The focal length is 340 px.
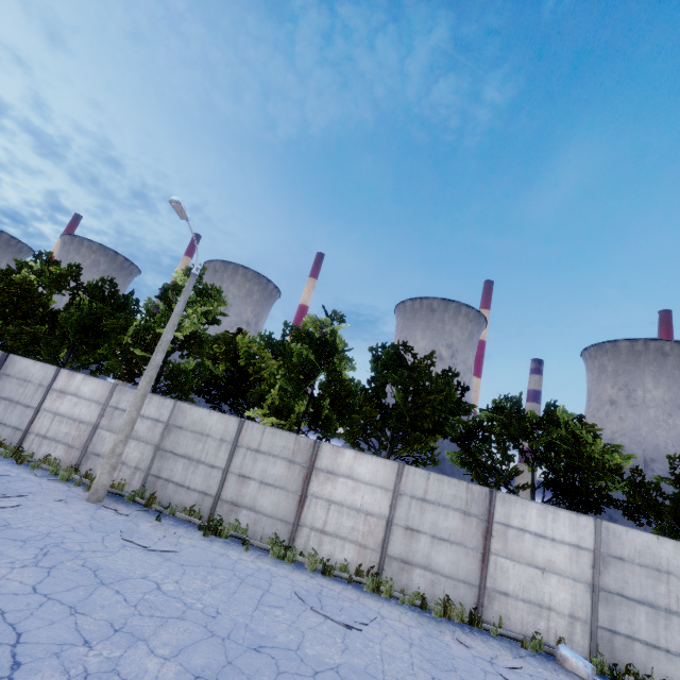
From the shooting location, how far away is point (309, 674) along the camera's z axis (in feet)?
19.1

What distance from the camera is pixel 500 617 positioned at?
9977mm

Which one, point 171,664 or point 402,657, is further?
point 402,657

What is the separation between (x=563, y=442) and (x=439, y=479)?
26.3 ft

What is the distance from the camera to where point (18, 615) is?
17.4 ft

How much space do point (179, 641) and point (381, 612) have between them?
5.40 meters

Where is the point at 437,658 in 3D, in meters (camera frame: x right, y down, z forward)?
(2.14, 6.99, 7.47)

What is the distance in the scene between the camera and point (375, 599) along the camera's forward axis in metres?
9.62

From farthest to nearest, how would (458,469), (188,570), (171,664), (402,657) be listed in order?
(458,469) → (188,570) → (402,657) → (171,664)

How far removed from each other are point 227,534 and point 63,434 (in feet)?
28.1

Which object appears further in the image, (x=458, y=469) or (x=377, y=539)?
(x=458, y=469)

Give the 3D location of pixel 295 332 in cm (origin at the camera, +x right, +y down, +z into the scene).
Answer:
(-221, -40, 1708)

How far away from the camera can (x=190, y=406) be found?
13383 millimetres

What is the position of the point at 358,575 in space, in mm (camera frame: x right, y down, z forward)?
(586, 7414, 10711)

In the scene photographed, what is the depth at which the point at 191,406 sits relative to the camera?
13.4m

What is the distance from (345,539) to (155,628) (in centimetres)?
653

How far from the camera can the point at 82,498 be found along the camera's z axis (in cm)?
1105

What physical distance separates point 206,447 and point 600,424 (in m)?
92.8

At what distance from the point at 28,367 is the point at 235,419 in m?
10.4

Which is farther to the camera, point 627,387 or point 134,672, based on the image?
point 627,387

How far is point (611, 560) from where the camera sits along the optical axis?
33.1ft

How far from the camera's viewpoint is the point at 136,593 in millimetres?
6738

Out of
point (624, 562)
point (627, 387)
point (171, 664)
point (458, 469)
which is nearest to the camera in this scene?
point (171, 664)
